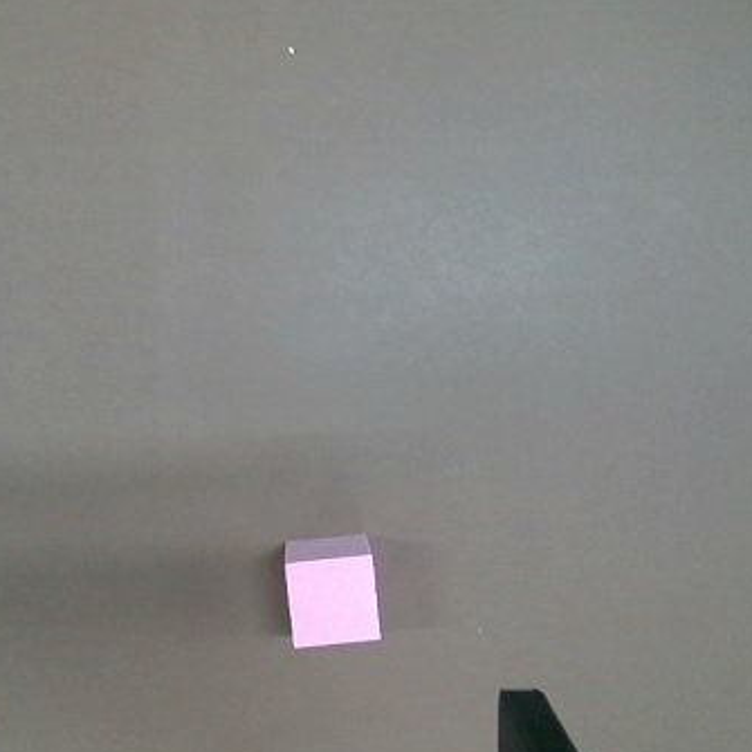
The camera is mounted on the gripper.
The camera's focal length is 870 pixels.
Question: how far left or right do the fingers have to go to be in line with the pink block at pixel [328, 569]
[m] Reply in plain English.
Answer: Taken left-right from the claw, the pink block at pixel [328, 569] is located 0.033 metres to the right.

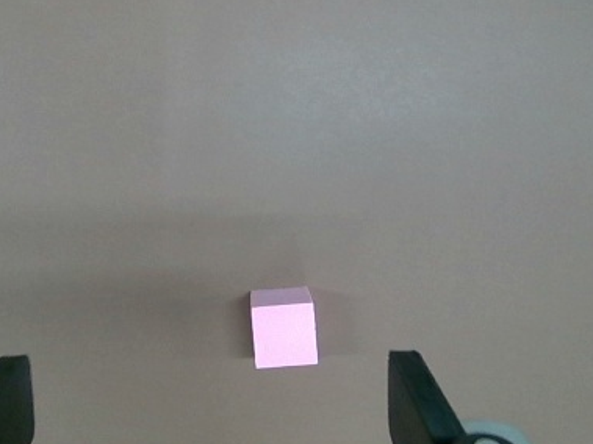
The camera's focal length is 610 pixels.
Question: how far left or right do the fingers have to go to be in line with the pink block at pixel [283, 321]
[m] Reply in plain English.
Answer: Taken left-right from the claw, the pink block at pixel [283, 321] is located 0.046 metres to the right.

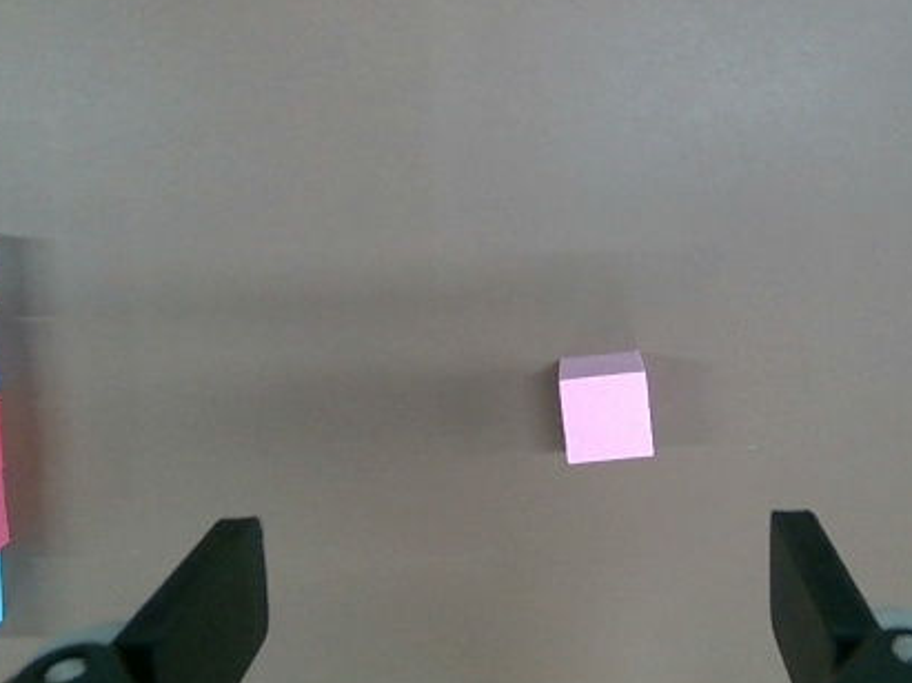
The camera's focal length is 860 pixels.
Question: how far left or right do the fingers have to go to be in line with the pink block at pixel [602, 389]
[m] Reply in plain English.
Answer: Taken left-right from the claw, the pink block at pixel [602, 389] is located 0.033 metres to the right.

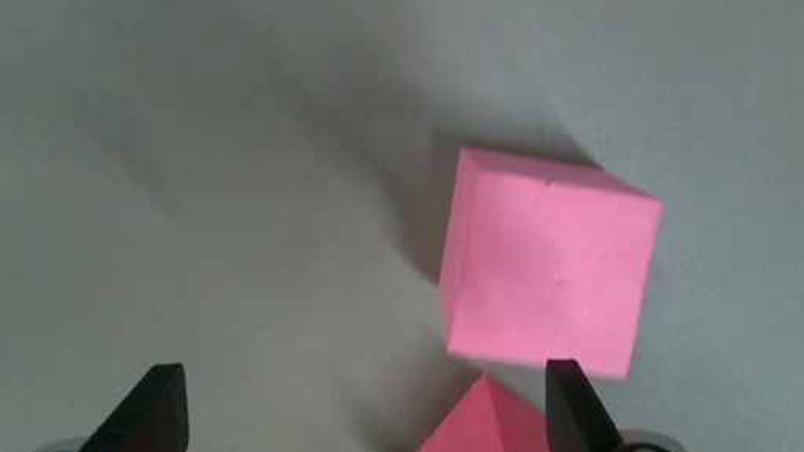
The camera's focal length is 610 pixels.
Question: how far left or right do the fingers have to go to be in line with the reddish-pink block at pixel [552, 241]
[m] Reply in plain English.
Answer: Taken left-right from the claw, the reddish-pink block at pixel [552, 241] is located 0.056 metres to the right.

